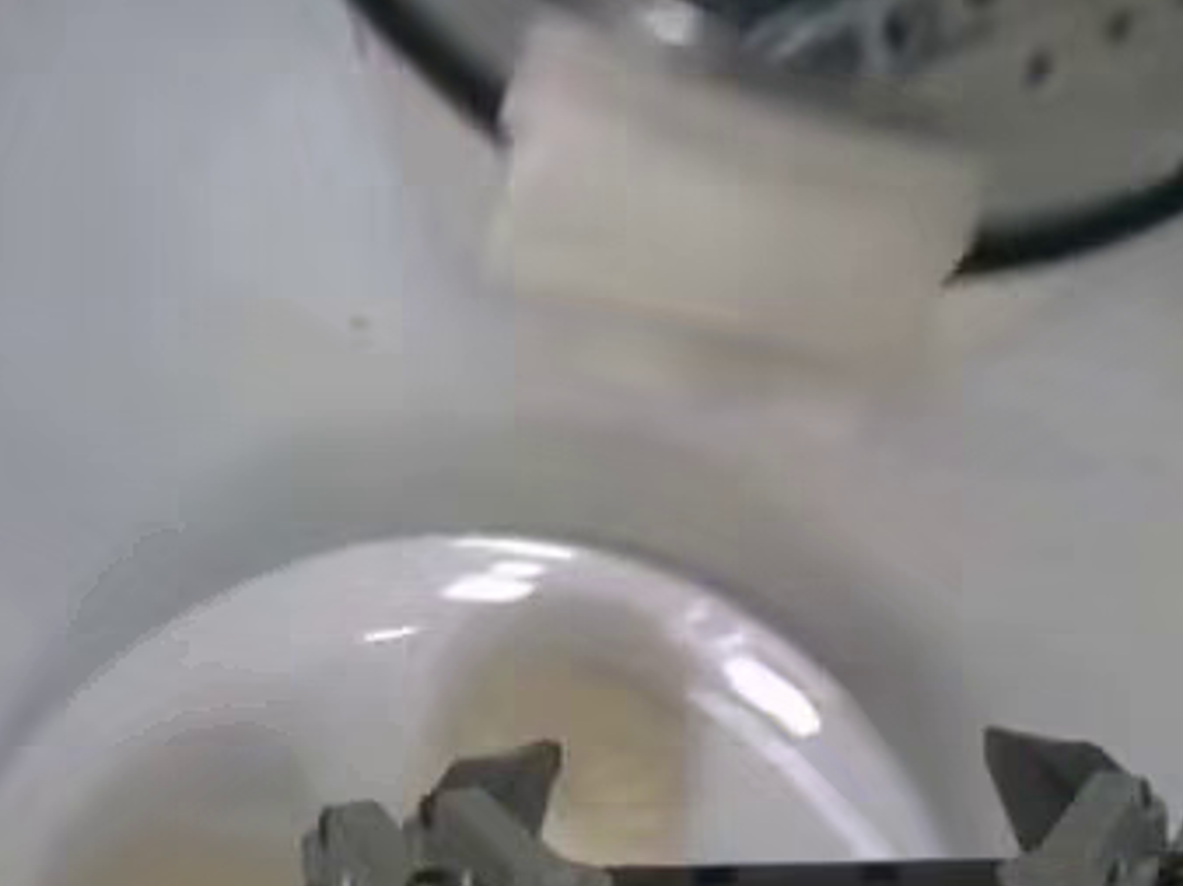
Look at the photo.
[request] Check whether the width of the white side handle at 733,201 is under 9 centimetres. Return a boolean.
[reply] true
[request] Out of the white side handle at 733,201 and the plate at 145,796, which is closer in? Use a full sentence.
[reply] Of the white side handle at 733,201 and the plate at 145,796, the one in front from the camera's view is the white side handle.
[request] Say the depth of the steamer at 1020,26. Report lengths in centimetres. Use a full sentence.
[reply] The camera is separated from the steamer at 1020,26 by 27 centimetres.
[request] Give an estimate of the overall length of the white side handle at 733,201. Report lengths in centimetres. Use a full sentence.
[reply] Measured along its longest side, the white side handle at 733,201 is about 8 centimetres.
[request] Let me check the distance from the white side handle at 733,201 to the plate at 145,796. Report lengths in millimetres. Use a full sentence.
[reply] As the crow flies, the white side handle at 733,201 to the plate at 145,796 is 259 millimetres.
